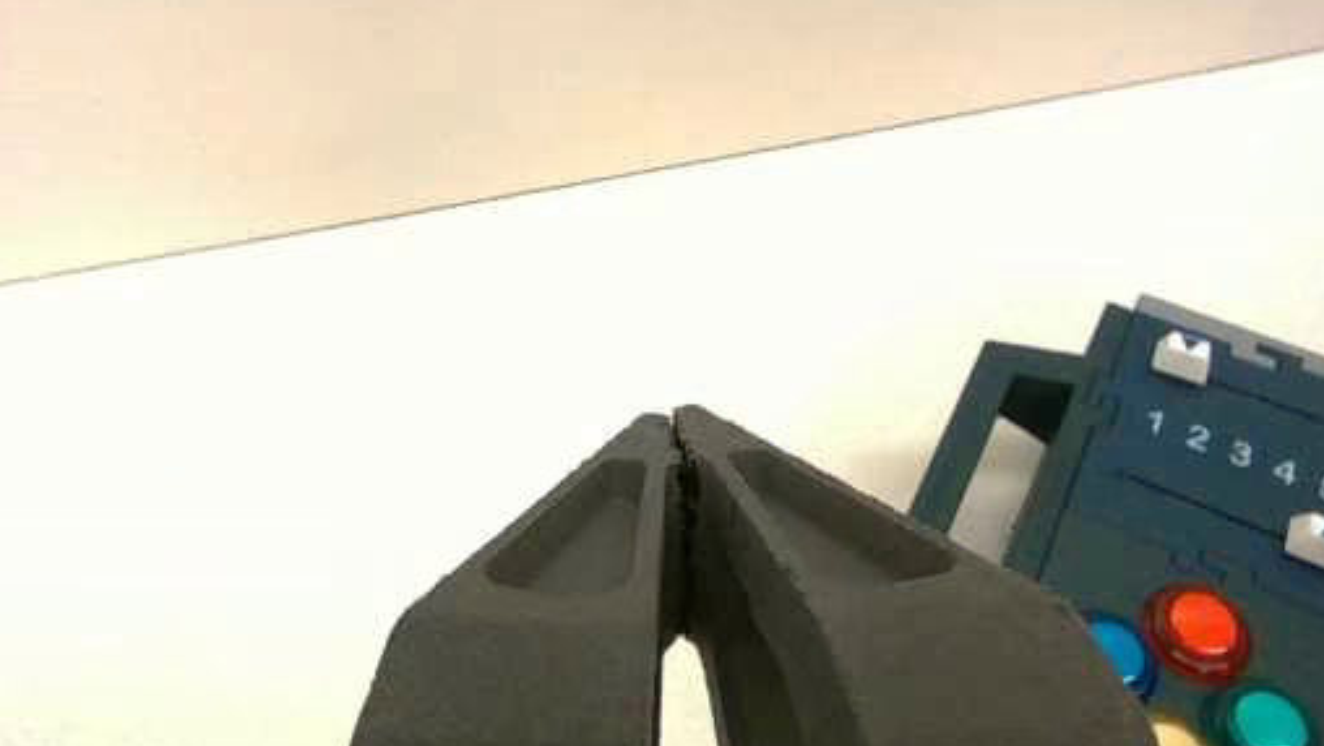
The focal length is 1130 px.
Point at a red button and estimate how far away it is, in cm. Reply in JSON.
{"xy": [1197, 624], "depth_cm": 35.4}
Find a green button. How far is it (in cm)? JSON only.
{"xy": [1265, 729], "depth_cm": 33.2}
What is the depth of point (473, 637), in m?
0.081
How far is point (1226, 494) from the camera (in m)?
0.391
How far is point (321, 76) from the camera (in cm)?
54.7
